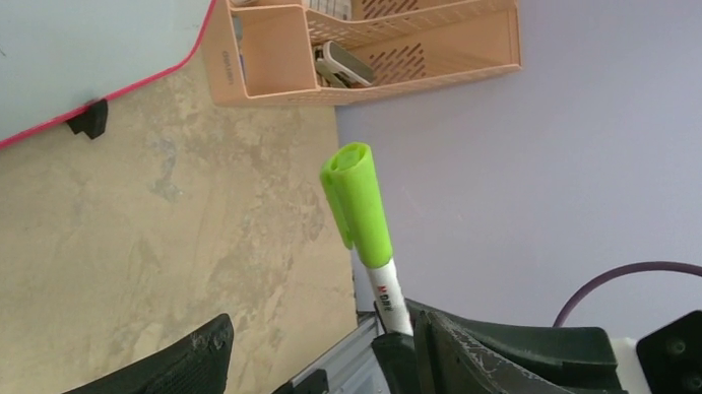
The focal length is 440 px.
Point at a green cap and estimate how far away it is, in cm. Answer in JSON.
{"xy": [349, 182], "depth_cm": 11.3}
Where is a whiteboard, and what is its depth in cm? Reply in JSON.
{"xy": [23, 58], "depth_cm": 22.3}
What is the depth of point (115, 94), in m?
0.320
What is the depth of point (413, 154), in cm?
70.1
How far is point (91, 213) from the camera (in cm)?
32.9
